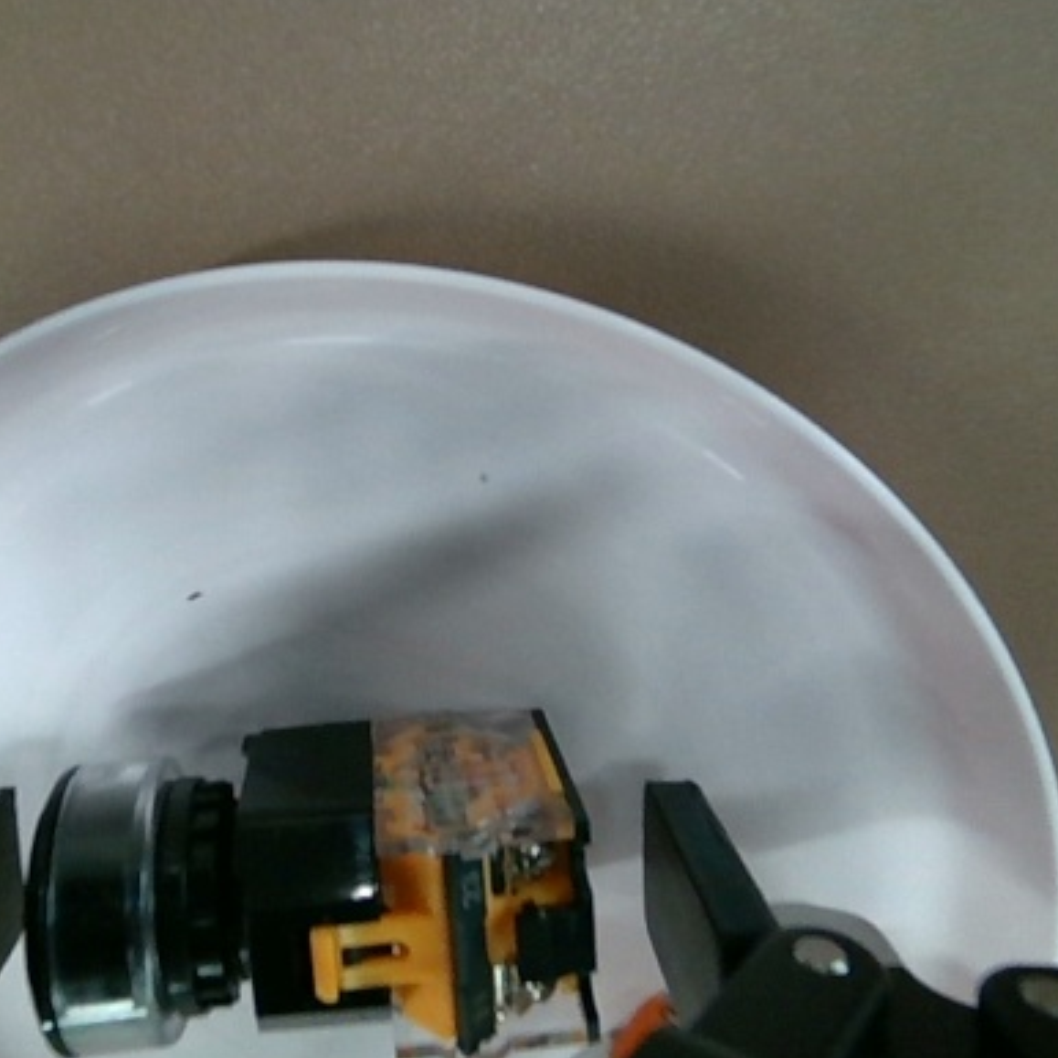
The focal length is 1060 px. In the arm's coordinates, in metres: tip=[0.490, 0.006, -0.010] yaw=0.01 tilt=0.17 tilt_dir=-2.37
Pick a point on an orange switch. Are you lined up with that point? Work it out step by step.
Orange switch: pixel (343, 881)
Where the gripper would land: (330, 804)
Offset right in the image: about 0.008 m
Offset up in the image: about 0.014 m (as if seen from straight overhead; perspective puts the point's pixel below the landing spot)
Image right, in the arm's axes = (cos(yaw), sin(yaw)) = (cos(0.01), sin(0.01)) = (1.000, 0.010)
Image up, in the arm's axes = (-sin(yaw), cos(yaw)) = (-0.010, 1.000)
Move = offset right * image right + offset up * image up = 0.008 * (1.000, 0.010) + 0.014 * (-0.010, 1.000) = (0.008, 0.014) m
Goal = tip + move = (0.490, 0.006) + (0.008, 0.014) = (0.498, 0.020) m
Distance to move = sqrt(0.008^2 + 0.014^2) = 0.016 m
Lined up (within 0.02 m)? 0.016 < 0.02, so yes
